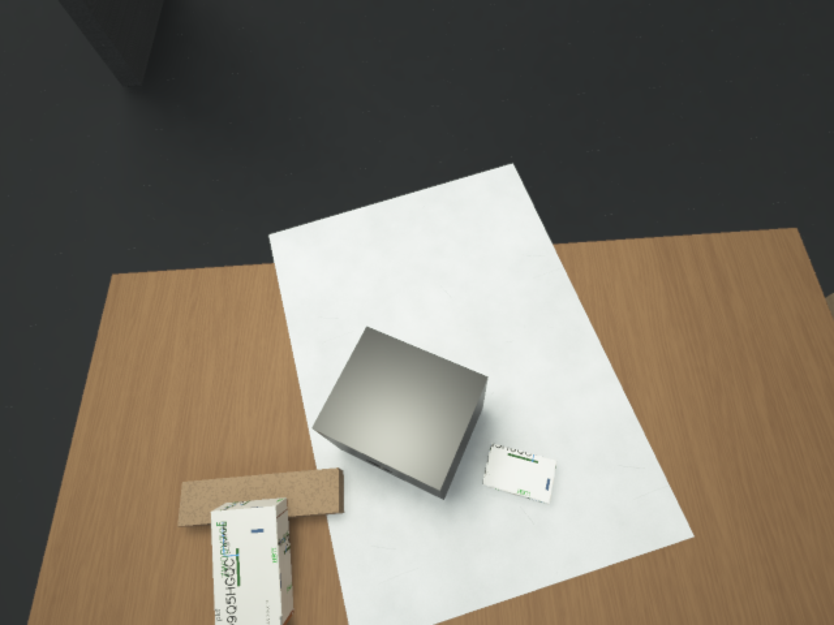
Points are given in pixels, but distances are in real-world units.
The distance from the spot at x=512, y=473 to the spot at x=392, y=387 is 0.12 m.
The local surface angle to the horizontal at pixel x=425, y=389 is 0°.
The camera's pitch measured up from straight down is 24°.
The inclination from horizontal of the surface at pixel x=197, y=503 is 0°.
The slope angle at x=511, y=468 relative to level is 0°.
